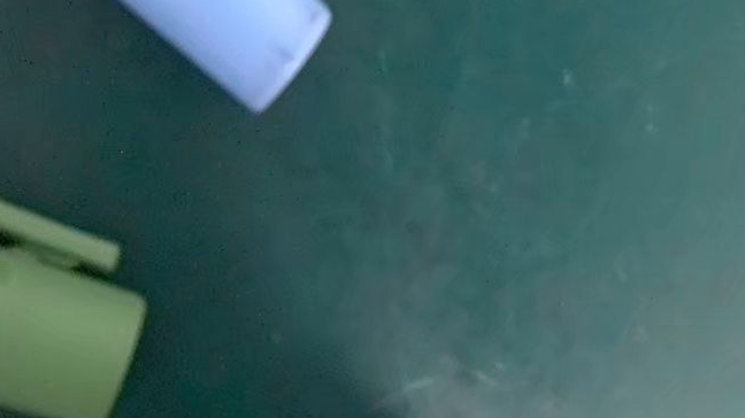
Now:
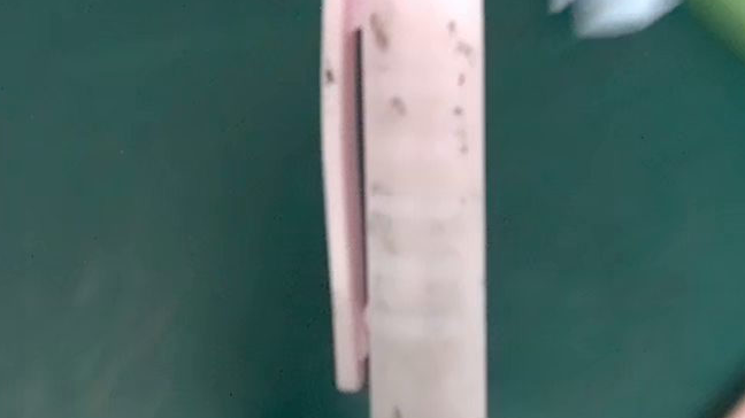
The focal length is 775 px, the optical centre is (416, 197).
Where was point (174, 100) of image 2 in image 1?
out of view
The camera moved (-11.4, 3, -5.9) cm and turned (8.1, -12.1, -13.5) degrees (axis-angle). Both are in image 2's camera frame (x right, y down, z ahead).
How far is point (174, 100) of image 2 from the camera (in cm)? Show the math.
In image 1: out of view, so can't triangulate
Estimated depth: about 13.0 cm
